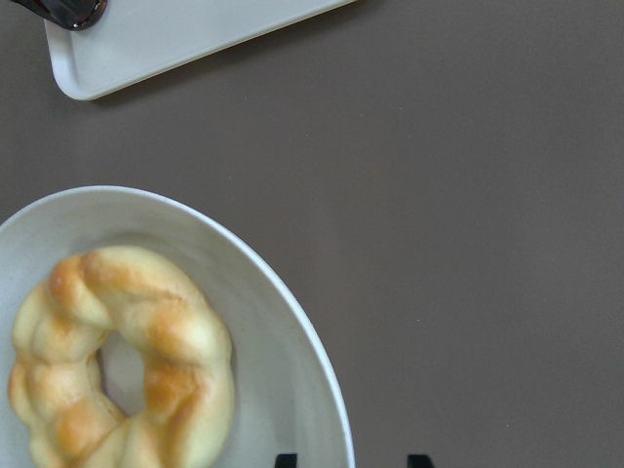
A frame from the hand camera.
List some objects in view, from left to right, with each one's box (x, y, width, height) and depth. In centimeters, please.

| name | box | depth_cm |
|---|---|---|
| white bowl | [0, 186, 355, 282] | 16.6 |
| braided bread ring | [9, 246, 224, 222] | 16.0 |
| white tray | [46, 0, 308, 100] | 36.9 |

